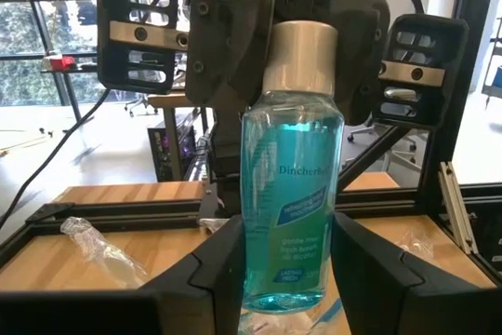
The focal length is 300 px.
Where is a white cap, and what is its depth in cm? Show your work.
Position in the image: (302, 50)
Endpoints: (298, 90), (302, 21)
Size in pixels = sqrt((302 - 298)^2 + (90 - 21)^2) = 69 px
Actual size ≈ 2.2 cm
Distance from the camera = focal length * actual size / size in pixels = 300 * 2.2 / 69 = 9.6 cm
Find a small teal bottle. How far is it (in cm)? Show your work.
Position in the image: (292, 124)
Endpoints: (285, 312), (297, 21)
Size in pixels = sqrt((297 - 285)^2 + (312 - 21)^2) = 291 px
Actual size ≈ 9.2 cm
Distance from the camera = focal length * actual size / size in pixels = 300 * 9.2 / 291 = 9.5 cm
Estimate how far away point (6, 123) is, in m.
3.959
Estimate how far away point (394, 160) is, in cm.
253.8
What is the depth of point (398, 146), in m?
2.866
